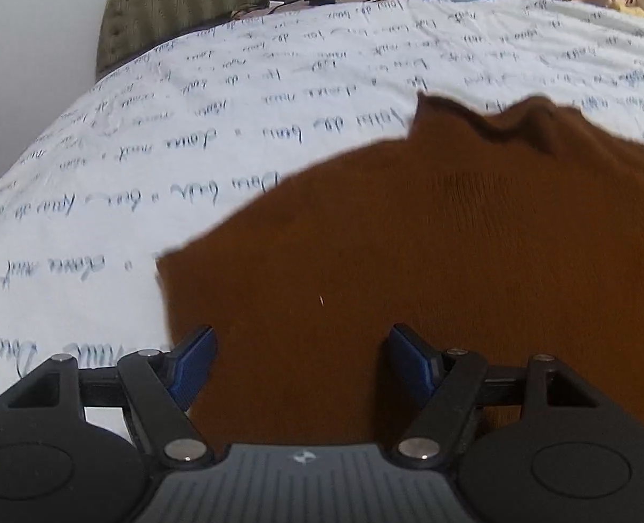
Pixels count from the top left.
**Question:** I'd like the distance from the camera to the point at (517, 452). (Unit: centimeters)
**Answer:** 5.9

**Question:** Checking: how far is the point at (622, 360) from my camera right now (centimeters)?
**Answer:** 13.5

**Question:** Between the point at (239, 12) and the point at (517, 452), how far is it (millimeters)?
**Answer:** 1267

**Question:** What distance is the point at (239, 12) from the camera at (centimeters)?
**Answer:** 101.4

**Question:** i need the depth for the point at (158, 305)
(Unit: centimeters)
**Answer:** 20.7

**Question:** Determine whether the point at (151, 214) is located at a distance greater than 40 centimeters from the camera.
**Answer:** no

